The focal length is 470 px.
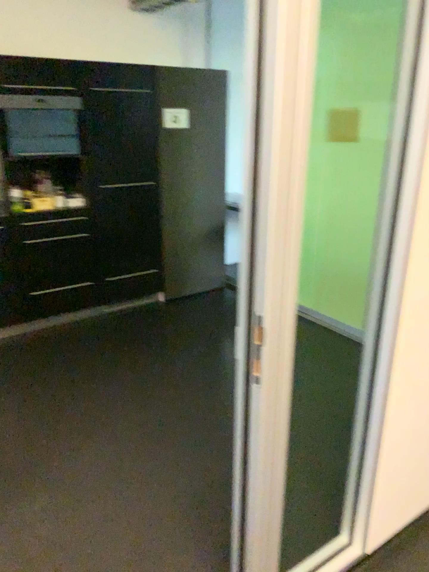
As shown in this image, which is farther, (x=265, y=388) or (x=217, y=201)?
(x=217, y=201)

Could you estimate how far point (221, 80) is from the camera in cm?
389

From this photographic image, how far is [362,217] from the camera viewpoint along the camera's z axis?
3.35 metres

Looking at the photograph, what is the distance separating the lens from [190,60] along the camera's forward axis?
13.9ft

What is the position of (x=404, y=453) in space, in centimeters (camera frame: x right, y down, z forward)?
(66, 60, 164)

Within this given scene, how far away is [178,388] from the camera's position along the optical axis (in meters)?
2.85

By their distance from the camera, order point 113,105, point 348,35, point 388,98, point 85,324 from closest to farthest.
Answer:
point 388,98 → point 348,35 → point 113,105 → point 85,324

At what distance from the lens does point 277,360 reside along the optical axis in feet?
3.66

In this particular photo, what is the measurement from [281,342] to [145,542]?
46.7 inches

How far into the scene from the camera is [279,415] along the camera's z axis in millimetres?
1159

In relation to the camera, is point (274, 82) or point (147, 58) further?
point (147, 58)

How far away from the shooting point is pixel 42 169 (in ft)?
12.2

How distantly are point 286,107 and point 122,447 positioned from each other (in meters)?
1.91

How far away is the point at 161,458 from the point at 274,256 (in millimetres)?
1559

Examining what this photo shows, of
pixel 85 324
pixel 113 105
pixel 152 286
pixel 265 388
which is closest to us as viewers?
pixel 265 388

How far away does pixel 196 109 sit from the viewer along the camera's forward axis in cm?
376

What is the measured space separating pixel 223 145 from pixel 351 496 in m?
3.09

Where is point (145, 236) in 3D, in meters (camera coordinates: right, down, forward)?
(-0.55, -0.35, 3.83)

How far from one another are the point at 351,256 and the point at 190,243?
4.43 ft

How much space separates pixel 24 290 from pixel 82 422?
1281 millimetres

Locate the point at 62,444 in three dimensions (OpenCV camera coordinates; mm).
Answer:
(-747, 816, 2336)

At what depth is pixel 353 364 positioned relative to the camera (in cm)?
310

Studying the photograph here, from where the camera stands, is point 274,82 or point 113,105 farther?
point 113,105
